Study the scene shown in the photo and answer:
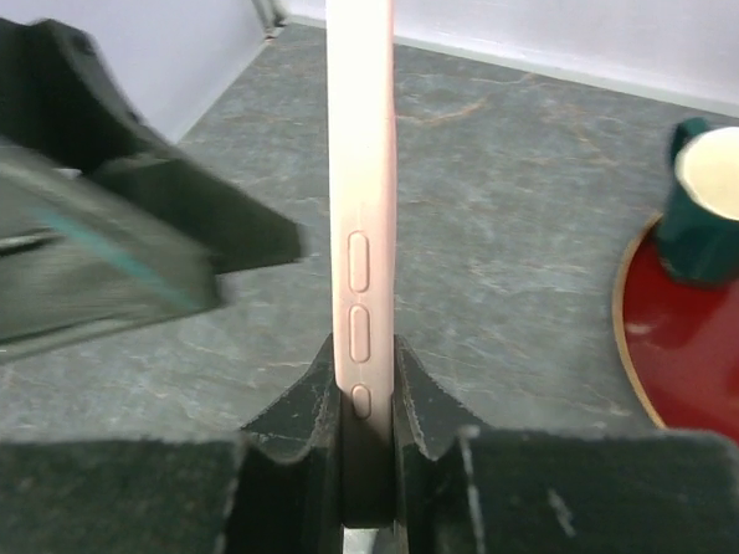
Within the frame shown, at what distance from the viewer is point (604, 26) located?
0.508 metres

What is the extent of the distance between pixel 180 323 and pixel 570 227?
1.306 feet

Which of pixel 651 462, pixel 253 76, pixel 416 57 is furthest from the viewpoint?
pixel 253 76

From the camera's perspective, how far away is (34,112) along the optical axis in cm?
16.5

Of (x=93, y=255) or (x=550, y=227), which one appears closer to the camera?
(x=93, y=255)

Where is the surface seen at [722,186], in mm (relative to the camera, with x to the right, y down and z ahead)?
(233, -60, 314)

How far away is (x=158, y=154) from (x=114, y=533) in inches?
6.32

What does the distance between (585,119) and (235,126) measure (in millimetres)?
423

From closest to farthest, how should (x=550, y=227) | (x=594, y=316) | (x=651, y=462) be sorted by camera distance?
(x=651, y=462) < (x=594, y=316) < (x=550, y=227)

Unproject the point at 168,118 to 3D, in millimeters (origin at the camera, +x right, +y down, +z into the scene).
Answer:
(-290, -228, 701)

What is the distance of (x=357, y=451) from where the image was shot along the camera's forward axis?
0.324 feet

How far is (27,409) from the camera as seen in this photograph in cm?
49.1

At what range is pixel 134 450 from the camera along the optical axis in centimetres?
3.5

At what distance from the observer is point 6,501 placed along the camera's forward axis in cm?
3.2

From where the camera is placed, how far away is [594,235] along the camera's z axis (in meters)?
0.446

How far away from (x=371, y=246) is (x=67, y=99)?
144 millimetres

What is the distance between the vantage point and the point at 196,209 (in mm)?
171

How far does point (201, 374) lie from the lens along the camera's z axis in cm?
46.6

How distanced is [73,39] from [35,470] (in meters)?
0.191

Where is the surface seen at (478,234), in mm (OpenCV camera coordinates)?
(107, -42, 474)

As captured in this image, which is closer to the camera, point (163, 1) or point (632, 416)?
point (632, 416)

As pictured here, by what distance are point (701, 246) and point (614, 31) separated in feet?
0.950

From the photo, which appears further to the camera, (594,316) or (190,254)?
(594,316)
